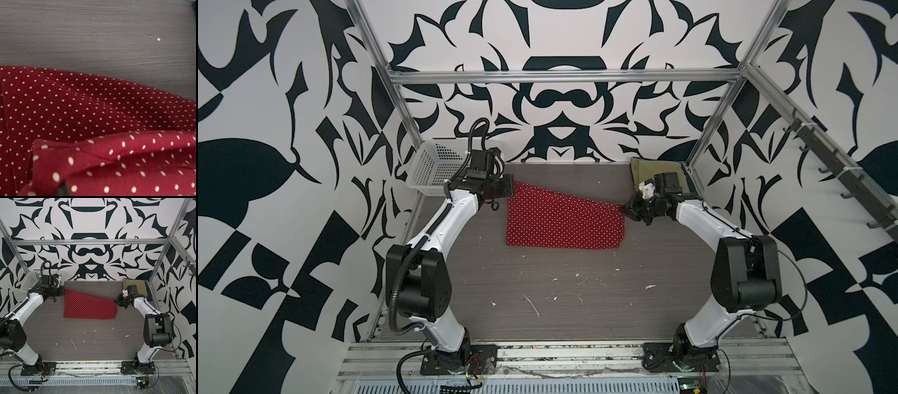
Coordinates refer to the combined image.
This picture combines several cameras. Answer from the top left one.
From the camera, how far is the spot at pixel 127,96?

35 cm.

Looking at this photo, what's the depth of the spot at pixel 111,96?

34 cm.

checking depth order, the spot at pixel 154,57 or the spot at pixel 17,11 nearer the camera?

The spot at pixel 17,11.

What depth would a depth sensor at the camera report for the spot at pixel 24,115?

26 cm.

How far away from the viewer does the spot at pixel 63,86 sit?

30 cm.

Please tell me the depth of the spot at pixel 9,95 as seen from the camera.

26 cm.

